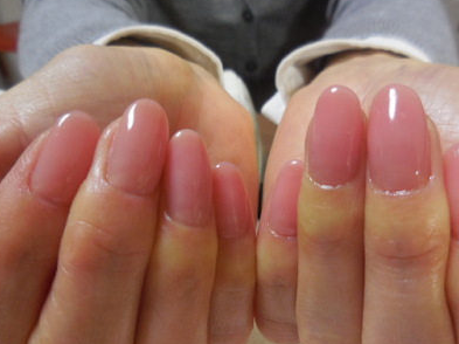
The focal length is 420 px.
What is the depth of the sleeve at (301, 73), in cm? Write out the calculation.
Edges: (261, 112), (419, 48)
Real size ≈ 8.6 cm
Size in the image = sqrt((419 - 261)^2 + (112 - 48)^2) = 170 px
Depth = focal length * real size / size in the image = 420 * 8.6 / 170 = 21.2 cm
